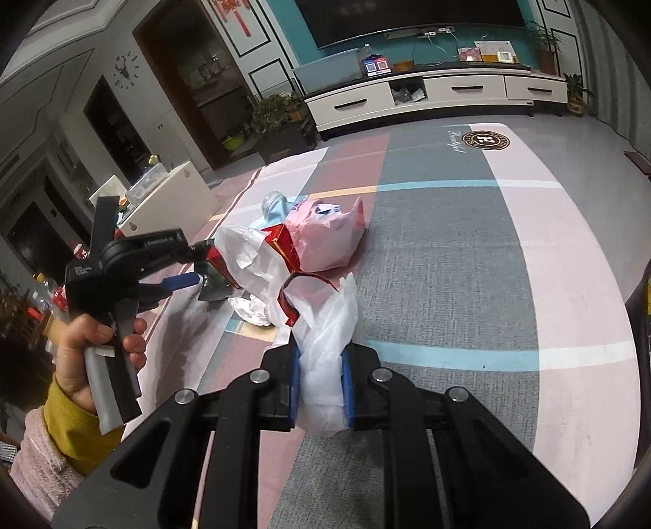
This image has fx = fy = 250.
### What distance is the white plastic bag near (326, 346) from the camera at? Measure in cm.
9.7 centimeters from the camera.

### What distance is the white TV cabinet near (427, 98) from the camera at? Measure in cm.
131.4 centimeters from the camera.

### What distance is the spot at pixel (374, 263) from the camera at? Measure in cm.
22.6 centimeters from the camera.

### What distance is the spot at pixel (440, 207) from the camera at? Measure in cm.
24.1 centimeters from the camera.

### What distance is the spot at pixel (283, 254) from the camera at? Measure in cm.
22.1 centimeters from the camera.

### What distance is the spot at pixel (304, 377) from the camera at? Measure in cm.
9.0 centimeters from the camera.

